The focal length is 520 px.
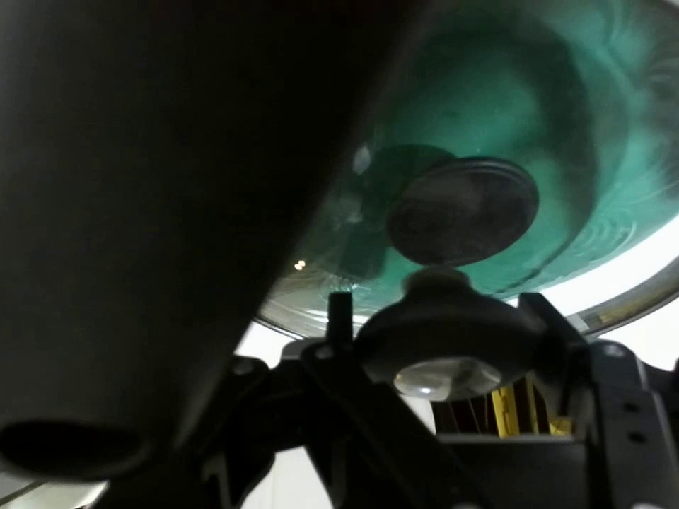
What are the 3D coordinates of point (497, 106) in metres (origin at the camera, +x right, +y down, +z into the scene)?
(0.048, -0.045, 0.159)

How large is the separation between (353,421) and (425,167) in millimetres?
103

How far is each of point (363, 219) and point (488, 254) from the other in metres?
0.051

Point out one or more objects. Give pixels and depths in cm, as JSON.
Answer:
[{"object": "long dark handle", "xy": [170, 212], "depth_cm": 4.7}]

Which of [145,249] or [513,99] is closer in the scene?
[145,249]

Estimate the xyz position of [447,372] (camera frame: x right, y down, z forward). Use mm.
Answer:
(31, 34, 148)

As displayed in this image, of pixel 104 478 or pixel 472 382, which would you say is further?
pixel 472 382

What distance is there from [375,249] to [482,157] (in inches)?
2.11

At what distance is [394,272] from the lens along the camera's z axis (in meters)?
0.209

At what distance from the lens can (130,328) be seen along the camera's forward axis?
0.177ft

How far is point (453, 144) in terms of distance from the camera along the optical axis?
0.167 metres

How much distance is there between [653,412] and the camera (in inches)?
3.65

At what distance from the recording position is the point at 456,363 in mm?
145

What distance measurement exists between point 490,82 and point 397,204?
1.98 inches

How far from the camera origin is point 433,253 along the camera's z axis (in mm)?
195

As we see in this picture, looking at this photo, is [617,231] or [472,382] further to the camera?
[617,231]

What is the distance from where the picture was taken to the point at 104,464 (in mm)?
70

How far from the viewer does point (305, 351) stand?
0.408 feet
